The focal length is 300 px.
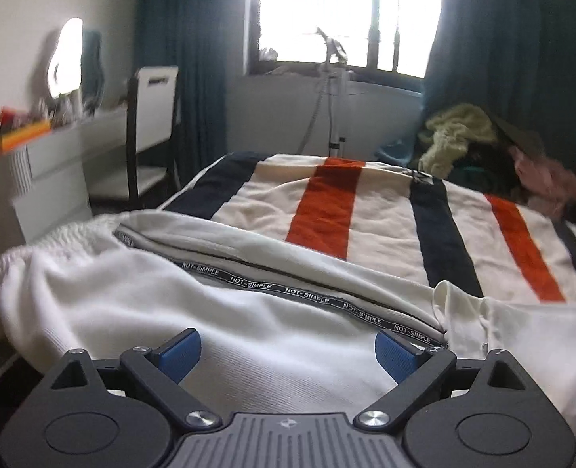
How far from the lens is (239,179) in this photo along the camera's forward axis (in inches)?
21.34

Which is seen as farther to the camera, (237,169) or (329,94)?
(329,94)

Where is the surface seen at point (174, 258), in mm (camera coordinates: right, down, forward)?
(-120, 24, 295)

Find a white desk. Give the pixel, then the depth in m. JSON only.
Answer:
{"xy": [48, 164], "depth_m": 0.819}

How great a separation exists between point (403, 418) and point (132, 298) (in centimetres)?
19.8

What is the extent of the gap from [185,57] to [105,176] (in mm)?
886

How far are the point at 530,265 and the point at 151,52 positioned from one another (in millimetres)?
2193

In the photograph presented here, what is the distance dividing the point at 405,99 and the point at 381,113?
0.562 ft

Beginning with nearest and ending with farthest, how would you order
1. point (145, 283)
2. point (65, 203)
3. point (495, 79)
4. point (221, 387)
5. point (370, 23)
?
point (221, 387) < point (145, 283) < point (65, 203) < point (495, 79) < point (370, 23)

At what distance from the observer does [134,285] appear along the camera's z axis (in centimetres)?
20.5

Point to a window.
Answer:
(346, 26)

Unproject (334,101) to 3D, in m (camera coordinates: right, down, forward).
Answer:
(0.262, -0.763, 1.560)

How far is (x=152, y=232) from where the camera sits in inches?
12.58

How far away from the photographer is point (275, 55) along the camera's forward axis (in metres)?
1.653

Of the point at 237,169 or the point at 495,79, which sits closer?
the point at 237,169

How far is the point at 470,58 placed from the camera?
1.191 metres

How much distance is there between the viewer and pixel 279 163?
598 millimetres

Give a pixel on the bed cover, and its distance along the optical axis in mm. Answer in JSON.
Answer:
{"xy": [325, 207], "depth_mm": 490}

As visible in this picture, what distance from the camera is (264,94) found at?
1.682 meters

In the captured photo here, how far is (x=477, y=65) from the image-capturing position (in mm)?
1201
